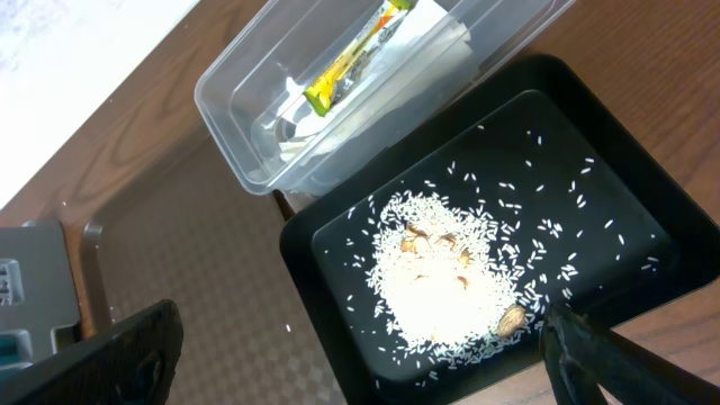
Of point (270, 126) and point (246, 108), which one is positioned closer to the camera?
point (246, 108)

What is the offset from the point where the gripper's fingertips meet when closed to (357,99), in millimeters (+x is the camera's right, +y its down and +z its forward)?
(1, -106, 161)

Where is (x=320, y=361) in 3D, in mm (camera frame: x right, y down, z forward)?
(-34, 149, 337)

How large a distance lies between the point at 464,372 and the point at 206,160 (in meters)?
0.354

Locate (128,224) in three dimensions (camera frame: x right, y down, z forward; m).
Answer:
(-0.296, 0.031, 0.471)

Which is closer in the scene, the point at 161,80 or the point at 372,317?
the point at 372,317

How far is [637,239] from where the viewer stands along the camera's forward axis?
25.7cm

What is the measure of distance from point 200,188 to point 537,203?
0.357 metres

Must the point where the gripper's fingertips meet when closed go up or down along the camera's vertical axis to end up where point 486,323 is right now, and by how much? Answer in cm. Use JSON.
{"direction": "down", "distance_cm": 6.2}

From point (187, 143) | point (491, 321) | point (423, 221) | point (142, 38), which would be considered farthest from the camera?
point (142, 38)

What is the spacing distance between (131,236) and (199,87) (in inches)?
10.26

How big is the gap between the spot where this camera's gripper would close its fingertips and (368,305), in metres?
0.241

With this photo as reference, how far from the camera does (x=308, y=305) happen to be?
31.7cm

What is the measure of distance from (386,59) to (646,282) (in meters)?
0.271

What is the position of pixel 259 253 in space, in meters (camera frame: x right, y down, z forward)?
(-0.102, 0.055, 0.382)

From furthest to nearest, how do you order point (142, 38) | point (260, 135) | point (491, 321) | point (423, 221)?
point (142, 38) > point (260, 135) > point (423, 221) > point (491, 321)

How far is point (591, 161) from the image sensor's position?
10.88 inches

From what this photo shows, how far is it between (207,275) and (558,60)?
0.392 metres

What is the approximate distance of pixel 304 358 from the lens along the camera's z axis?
0.343m

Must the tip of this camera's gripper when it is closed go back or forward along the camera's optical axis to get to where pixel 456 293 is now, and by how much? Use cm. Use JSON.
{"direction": "forward", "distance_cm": 20.4}

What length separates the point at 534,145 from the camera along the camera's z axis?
0.294 metres

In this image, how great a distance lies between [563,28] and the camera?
301mm

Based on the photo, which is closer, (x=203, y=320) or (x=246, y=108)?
(x=246, y=108)

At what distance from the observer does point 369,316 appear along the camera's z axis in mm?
326

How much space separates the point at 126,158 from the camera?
0.502 metres

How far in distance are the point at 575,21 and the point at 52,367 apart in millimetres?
375

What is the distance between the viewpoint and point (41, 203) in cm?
56.9
